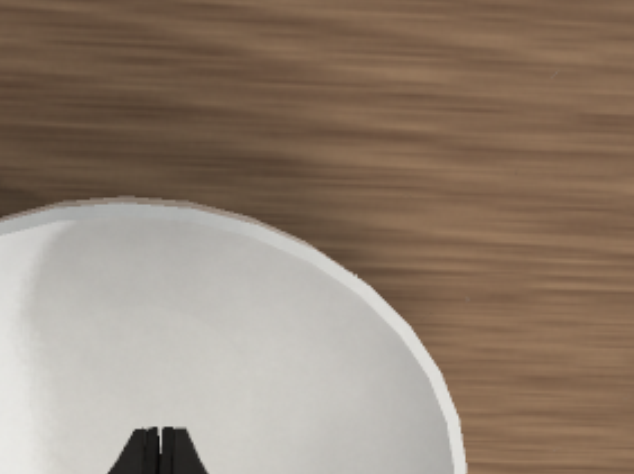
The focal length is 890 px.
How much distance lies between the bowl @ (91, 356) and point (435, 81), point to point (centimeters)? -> about 12.1 centimeters
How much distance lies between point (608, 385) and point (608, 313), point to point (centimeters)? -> about 2.5 centimeters
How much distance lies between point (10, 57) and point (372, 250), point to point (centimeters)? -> about 11.0 centimeters
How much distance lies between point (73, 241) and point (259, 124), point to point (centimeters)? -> about 5.7 centimeters
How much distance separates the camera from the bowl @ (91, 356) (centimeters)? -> about 25.0 centimeters
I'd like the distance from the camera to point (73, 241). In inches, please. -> about 8.7 inches
